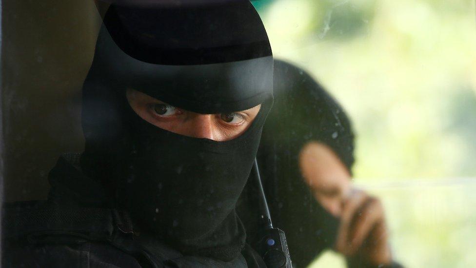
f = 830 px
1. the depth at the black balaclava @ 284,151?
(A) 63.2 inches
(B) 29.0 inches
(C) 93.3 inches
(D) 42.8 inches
D
